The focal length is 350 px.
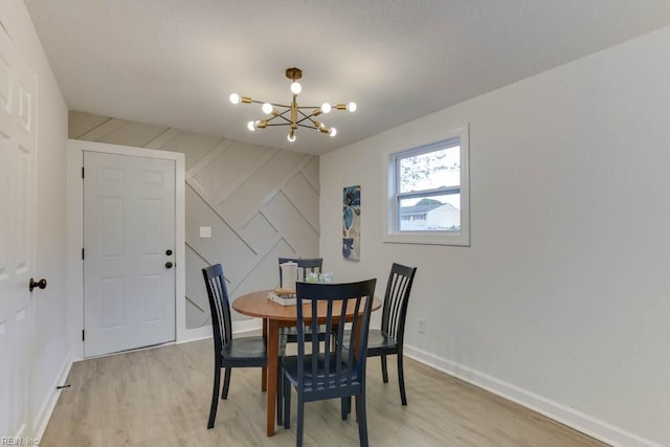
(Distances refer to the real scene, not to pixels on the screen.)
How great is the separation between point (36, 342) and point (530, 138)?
338 cm

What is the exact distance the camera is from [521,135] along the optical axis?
8.41 ft

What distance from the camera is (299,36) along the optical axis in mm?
2004

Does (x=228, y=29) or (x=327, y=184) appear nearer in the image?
(x=228, y=29)

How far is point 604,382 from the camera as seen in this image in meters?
2.11

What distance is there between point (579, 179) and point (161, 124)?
3705 mm

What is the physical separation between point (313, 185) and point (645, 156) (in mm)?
3556

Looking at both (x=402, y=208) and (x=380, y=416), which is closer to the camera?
(x=380, y=416)

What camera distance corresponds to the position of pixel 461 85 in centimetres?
266

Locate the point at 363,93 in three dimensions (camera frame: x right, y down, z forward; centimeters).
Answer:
(23, -104, 283)

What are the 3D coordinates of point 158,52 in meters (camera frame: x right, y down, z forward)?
(-1.10, -1.06, 2.20)

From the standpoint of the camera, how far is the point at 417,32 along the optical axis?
77.8 inches

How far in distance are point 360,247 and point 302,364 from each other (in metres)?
2.41

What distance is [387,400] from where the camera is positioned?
2.55 meters

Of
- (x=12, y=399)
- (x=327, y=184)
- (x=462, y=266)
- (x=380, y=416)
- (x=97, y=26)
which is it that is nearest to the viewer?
(x=12, y=399)

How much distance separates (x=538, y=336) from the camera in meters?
2.44

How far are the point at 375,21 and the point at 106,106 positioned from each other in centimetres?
258

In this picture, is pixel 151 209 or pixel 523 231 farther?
pixel 151 209

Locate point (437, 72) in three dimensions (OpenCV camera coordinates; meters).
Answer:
(0.71, -1.05, 2.46)

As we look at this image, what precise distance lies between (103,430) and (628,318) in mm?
3178

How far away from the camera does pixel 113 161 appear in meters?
3.47

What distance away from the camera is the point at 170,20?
1869 millimetres

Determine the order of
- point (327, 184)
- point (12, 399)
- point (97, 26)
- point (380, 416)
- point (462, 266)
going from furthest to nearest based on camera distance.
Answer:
point (327, 184), point (462, 266), point (380, 416), point (97, 26), point (12, 399)
